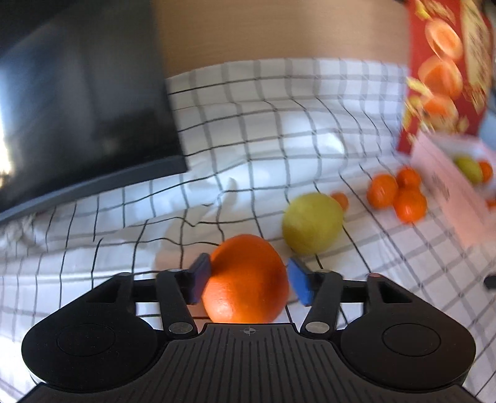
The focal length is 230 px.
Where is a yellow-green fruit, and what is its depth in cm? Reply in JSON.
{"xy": [312, 220], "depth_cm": 20.8}
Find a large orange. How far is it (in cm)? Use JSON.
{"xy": [247, 289], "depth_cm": 13.5}
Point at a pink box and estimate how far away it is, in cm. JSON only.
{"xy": [440, 172], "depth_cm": 25.6}
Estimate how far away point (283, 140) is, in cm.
30.7
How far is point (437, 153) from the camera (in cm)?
25.8
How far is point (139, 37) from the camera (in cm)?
13.8
